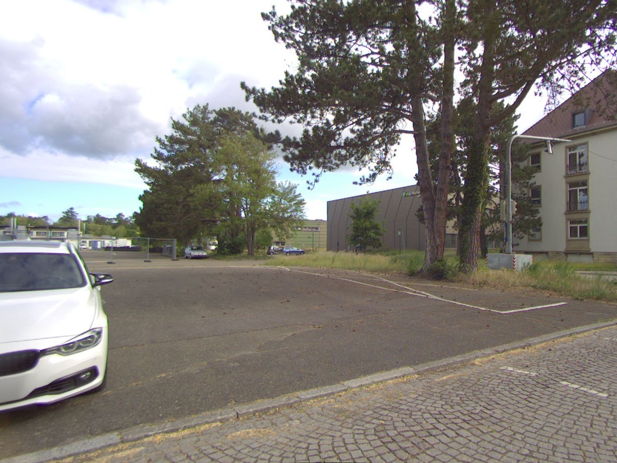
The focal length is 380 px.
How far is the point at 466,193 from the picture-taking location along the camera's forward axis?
14849mm

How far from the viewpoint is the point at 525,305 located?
342 inches

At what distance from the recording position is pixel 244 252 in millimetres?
41678

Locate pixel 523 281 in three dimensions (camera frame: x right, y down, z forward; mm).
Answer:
(7052, 1559, 12027)

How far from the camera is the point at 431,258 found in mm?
15250

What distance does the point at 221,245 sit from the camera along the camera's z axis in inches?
1710

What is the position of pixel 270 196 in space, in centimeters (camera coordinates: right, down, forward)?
(-434, -380, 4390)

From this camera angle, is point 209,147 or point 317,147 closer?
point 317,147

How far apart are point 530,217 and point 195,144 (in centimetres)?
3780

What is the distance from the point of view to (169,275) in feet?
44.9

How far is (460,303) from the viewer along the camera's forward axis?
8.96 meters

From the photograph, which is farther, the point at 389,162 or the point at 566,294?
the point at 389,162

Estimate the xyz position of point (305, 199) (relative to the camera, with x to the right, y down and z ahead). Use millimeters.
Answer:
(-263, -3485, 43608)

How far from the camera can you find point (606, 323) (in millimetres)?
7227

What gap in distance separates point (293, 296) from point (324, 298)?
819 mm

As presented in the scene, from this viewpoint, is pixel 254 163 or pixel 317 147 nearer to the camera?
pixel 317 147

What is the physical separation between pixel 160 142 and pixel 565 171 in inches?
1804

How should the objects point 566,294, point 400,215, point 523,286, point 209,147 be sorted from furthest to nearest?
1. point 400,215
2. point 209,147
3. point 523,286
4. point 566,294

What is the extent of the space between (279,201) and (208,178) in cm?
1019

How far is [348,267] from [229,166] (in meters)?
28.3

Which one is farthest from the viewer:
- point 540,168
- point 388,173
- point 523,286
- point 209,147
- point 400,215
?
point 400,215

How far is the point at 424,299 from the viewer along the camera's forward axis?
9.31 metres

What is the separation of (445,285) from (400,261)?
6647mm
